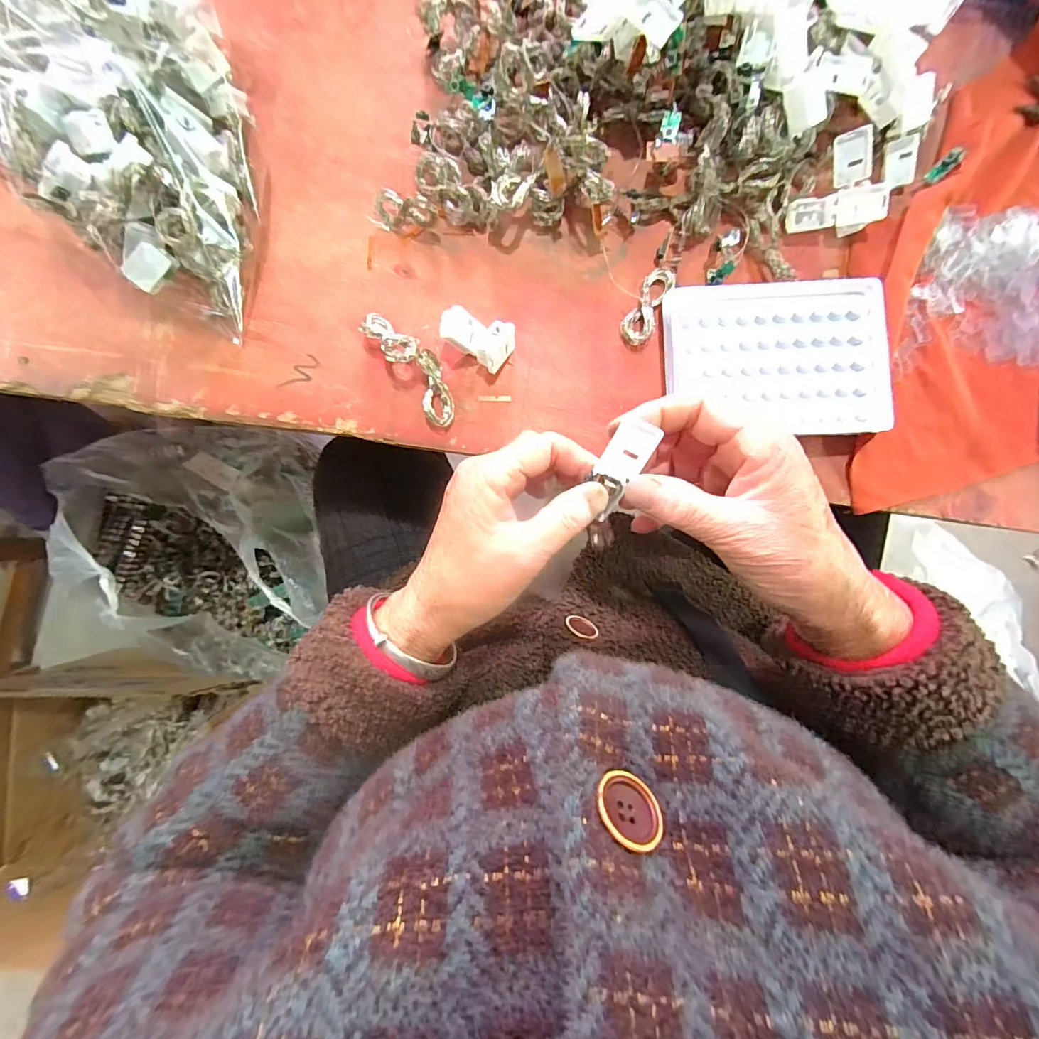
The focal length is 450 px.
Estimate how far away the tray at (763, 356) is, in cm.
28.4
